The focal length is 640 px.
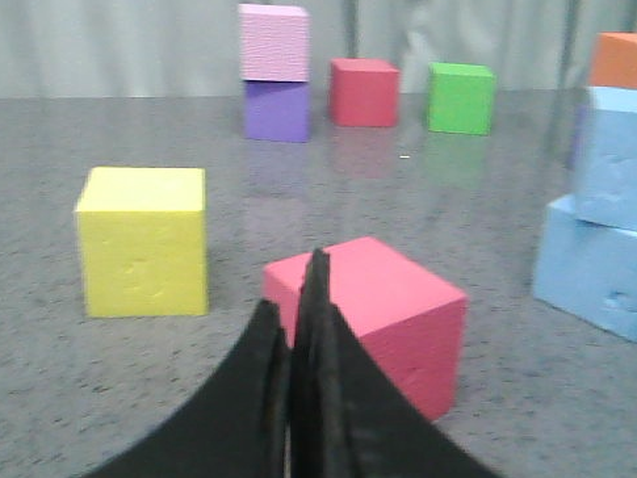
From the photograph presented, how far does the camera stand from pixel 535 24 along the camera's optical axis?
34.03 inches

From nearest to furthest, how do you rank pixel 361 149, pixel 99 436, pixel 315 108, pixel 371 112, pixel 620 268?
1. pixel 99 436
2. pixel 620 268
3. pixel 361 149
4. pixel 371 112
5. pixel 315 108

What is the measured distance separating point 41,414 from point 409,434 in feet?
0.773

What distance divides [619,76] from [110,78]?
0.519m

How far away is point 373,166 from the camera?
57.3 cm

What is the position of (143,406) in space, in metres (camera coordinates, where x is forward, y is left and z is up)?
(0.279, 0.075, -0.071)

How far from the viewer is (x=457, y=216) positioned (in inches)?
19.04

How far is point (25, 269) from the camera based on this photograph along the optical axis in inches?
14.69

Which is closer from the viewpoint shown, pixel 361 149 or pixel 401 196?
pixel 401 196

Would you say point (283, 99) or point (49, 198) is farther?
point (283, 99)

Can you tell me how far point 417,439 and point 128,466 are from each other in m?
0.033

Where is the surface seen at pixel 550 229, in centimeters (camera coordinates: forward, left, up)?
(36.4, -13.0, 0.6)

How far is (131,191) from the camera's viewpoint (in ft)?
1.087

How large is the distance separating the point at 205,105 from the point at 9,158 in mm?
240

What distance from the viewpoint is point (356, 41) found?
2.569ft

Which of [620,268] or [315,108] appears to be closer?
[620,268]

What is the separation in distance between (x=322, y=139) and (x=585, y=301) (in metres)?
0.331

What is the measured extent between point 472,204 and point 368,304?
0.908ft

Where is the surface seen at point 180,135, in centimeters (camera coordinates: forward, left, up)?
(61.5, 13.3, 10.0)

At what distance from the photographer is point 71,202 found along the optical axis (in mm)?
461

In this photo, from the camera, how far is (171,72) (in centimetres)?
73.4

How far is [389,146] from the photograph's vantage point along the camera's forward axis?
2.051 feet

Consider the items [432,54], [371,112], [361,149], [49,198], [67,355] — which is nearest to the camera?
[67,355]
